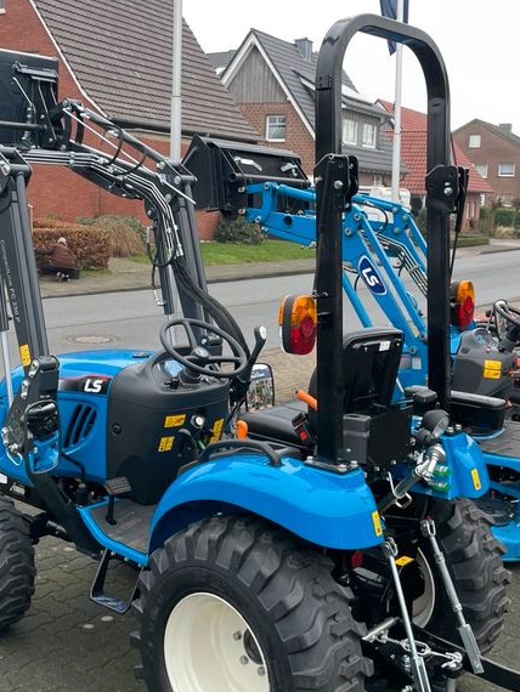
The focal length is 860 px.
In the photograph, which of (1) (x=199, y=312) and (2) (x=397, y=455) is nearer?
(2) (x=397, y=455)

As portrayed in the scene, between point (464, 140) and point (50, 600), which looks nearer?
point (50, 600)

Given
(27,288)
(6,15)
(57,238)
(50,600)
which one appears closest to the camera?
(27,288)

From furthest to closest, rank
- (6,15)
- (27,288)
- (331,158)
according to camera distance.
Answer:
1. (6,15)
2. (27,288)
3. (331,158)

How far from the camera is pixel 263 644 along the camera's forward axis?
8.79 feet

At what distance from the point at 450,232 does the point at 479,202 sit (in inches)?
2059

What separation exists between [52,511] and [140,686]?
2.62 ft

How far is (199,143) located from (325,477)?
280cm

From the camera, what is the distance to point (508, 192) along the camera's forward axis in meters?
75.9

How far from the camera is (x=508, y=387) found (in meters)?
6.27

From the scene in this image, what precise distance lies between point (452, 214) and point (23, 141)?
7.70ft

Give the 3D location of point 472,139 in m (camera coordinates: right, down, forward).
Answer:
(19.40, -18.95, 77.52)

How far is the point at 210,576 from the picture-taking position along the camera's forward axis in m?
2.78

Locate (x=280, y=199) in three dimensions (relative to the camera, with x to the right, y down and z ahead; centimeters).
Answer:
(14, -101, 585)

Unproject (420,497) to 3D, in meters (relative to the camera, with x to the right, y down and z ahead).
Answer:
(0.58, 0.54, 3.17)

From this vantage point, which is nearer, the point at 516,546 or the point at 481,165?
the point at 516,546

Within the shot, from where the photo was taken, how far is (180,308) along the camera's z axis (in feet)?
15.0

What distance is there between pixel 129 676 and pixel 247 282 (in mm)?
17327

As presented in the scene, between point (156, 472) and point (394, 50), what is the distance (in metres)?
9.68

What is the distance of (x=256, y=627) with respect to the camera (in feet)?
8.80

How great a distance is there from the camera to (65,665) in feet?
11.9

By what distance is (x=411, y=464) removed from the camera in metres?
3.08

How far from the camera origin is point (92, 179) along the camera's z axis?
4.35 m
